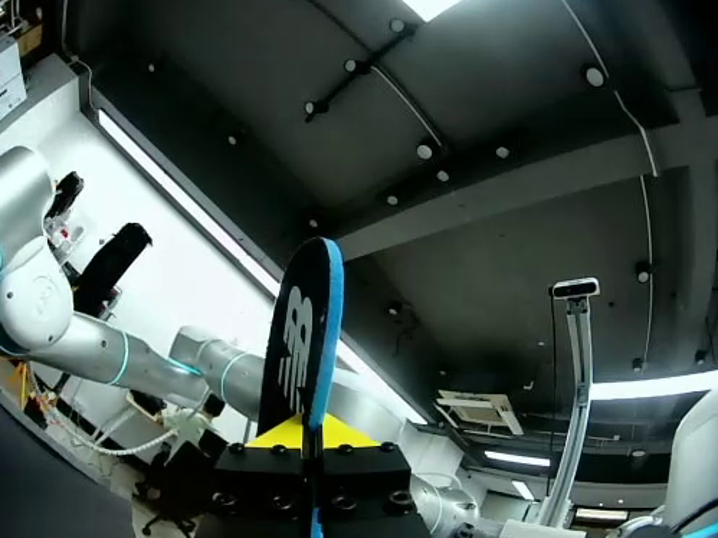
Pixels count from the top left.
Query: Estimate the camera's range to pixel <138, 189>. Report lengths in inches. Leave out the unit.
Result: 102.8
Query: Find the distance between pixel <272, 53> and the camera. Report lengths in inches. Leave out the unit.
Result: 80.1
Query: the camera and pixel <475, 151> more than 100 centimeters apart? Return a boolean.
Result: True
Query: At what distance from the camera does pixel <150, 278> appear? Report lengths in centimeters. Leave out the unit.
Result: 253.4
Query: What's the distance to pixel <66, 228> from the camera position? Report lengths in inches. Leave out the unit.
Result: 77.1
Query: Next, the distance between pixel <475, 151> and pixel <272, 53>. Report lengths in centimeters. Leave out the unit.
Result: 181.0
